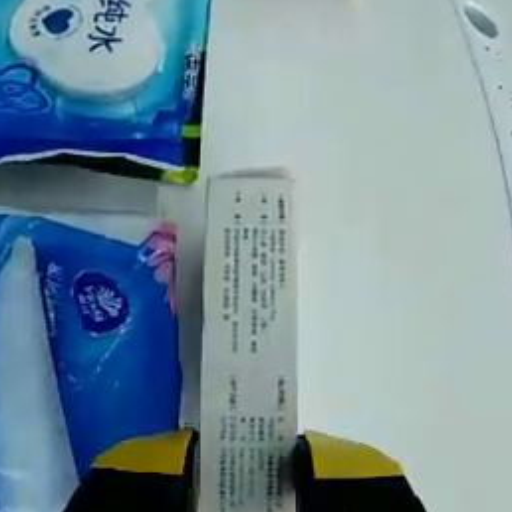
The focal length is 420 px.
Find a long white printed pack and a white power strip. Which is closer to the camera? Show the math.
Long white printed pack: at (249, 342), depth ≈ 11.7 cm
White power strip: at (511, 173), depth ≈ 25.8 cm
Comparison: 11.7 < 25.8
Closer to the camera: long white printed pack
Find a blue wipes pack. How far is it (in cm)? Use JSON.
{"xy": [84, 24], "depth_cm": 15.7}
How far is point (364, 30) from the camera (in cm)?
25.1
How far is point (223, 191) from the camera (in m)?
0.13
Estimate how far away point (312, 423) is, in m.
0.18
